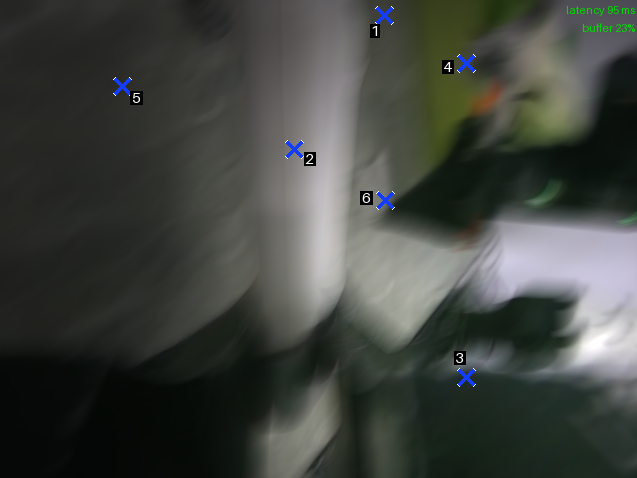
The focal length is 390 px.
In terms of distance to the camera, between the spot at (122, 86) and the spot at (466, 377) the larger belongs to the spot at (122, 86).
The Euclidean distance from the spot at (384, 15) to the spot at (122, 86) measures 13.7 inches.
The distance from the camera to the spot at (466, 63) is 11.3 inches.
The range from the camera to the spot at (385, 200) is 16.3 inches.
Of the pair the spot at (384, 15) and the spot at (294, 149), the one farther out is the spot at (384, 15).
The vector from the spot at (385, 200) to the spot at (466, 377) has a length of 15.3 inches.
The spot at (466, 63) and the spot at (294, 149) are 10.7 inches apart.
